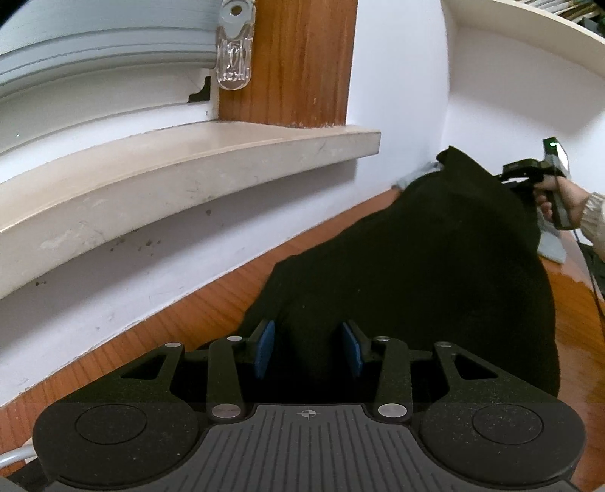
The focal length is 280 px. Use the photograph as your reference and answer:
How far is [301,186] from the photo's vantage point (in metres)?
0.266

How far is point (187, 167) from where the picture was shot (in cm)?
12.0

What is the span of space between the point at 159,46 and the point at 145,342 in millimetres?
214

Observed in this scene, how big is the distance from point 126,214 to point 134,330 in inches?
3.85

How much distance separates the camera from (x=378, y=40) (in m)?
0.275

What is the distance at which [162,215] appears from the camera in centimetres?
11.9

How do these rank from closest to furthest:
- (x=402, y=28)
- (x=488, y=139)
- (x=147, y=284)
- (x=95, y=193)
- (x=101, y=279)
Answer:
(x=95, y=193), (x=101, y=279), (x=147, y=284), (x=402, y=28), (x=488, y=139)

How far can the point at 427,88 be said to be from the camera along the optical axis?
18.13 inches

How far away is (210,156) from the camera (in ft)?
0.423

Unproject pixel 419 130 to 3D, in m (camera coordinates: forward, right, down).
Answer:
(0.490, 0.220, -0.251)

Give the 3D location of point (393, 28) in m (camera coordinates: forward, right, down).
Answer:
(0.287, 0.119, -0.321)

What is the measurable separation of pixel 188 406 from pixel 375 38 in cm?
39.1

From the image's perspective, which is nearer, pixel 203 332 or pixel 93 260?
pixel 93 260

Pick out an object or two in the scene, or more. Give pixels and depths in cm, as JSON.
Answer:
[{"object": "beige stone windowsill", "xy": [182, 170], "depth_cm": 11.8}, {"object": "orange-brown wooden tabletop", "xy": [212, 325], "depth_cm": 17.7}, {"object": "white wall", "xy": [159, 272], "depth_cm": 17.2}]

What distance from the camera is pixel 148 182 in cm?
10.7

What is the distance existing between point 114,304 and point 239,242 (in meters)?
0.112

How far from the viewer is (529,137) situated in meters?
0.524
